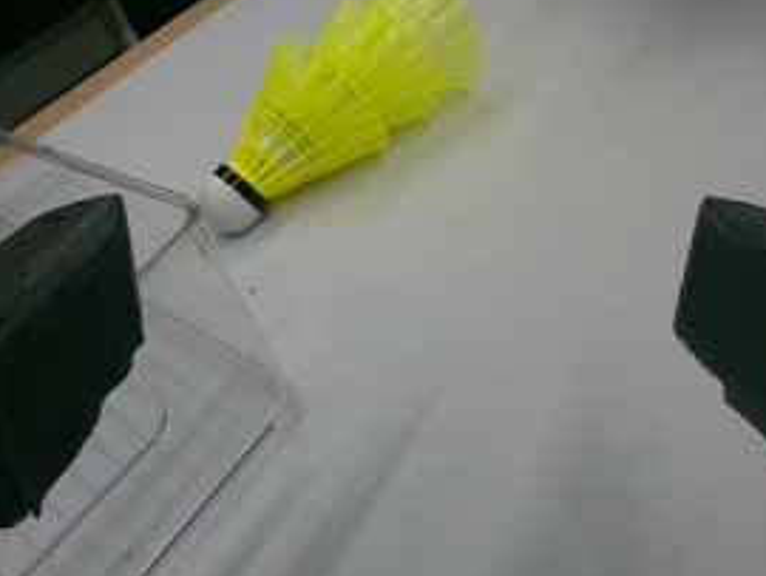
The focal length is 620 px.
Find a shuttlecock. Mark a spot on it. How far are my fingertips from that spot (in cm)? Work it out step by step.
Where the fingertips would meet: pixel (421, 260), depth ≈ 11.2 cm
Shuttlecock: pixel (392, 58), depth ≈ 26.2 cm
Ahead = object depth - fingertip depth = 26.2 - 11.2 = 15.0 cm
Right of the fingertips ≈ 0.1 cm
Down from the fingertips ≈ -8.4 cm
Total distance = √(ahead² + right² + down²) = √(15.0² + 0.1² + (-8.4)²) = 17.2 cm
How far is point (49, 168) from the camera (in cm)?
19.9
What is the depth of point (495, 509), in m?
0.156
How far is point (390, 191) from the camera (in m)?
0.264
